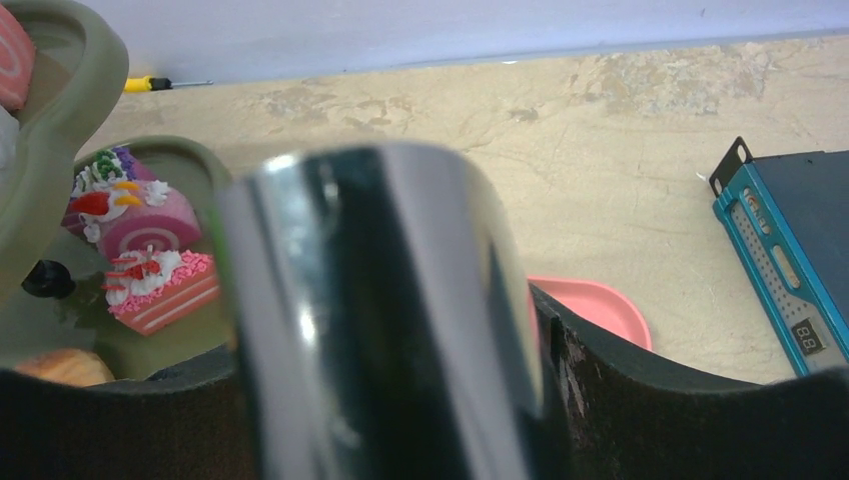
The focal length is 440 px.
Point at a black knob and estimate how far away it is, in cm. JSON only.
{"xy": [48, 284], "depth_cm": 26.3}
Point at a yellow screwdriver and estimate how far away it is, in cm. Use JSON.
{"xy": [145, 84], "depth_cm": 42.7}
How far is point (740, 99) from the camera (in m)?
0.333
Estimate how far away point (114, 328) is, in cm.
27.7
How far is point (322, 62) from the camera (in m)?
0.421
